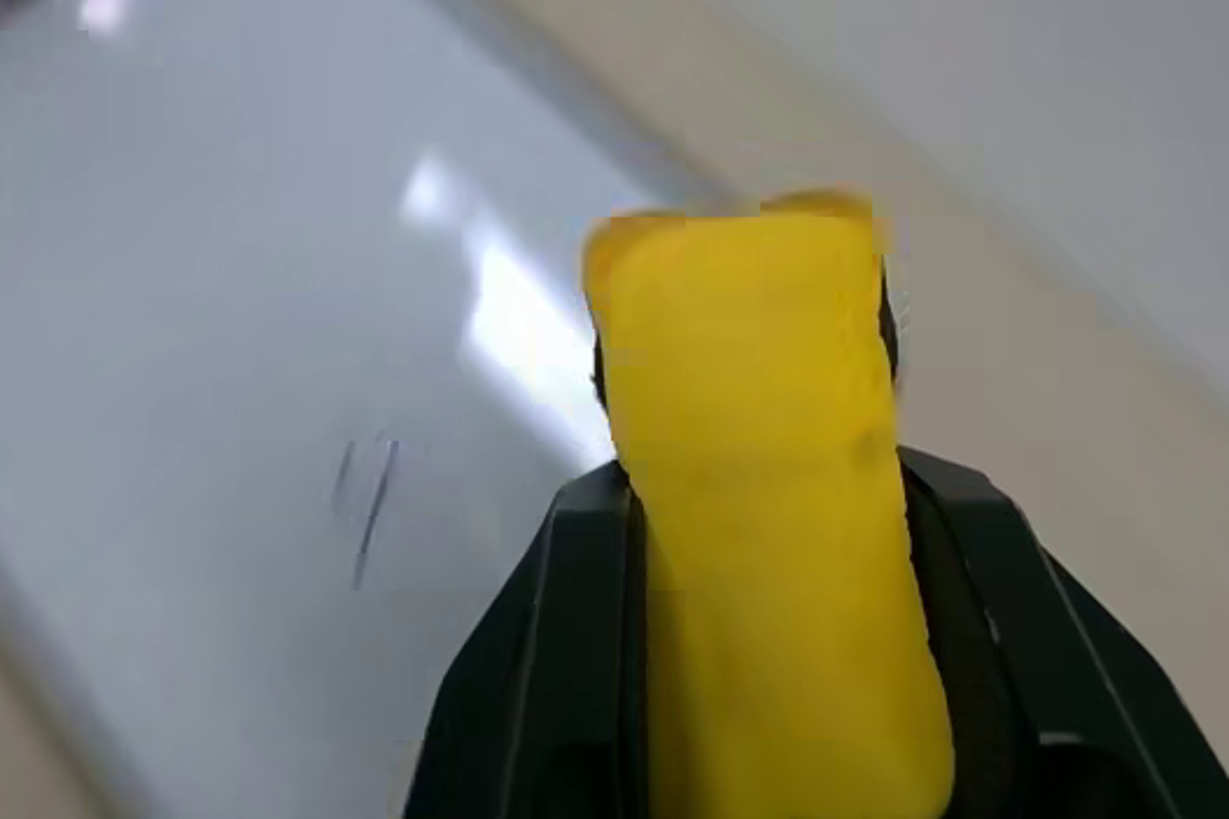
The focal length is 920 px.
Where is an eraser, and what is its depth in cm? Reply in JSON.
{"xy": [768, 547], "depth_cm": 7.6}
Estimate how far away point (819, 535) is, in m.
0.076
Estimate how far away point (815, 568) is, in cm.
7.5
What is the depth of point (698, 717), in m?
0.073
